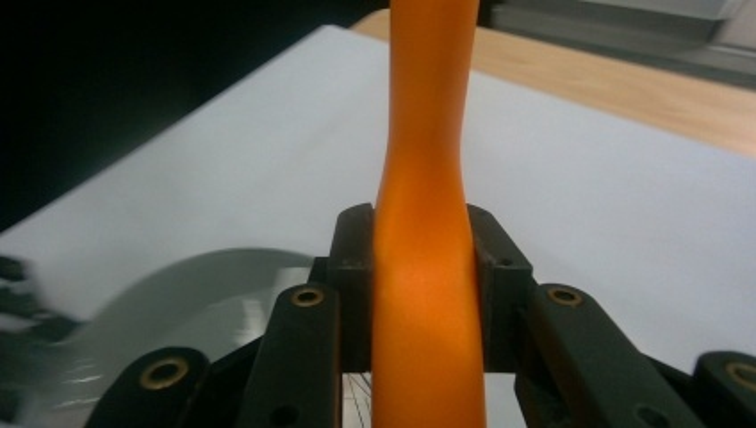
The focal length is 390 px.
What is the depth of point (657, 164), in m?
0.255
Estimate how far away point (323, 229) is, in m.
0.275
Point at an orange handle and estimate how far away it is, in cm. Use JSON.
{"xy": [427, 314], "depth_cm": 7.4}
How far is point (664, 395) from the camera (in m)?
0.049
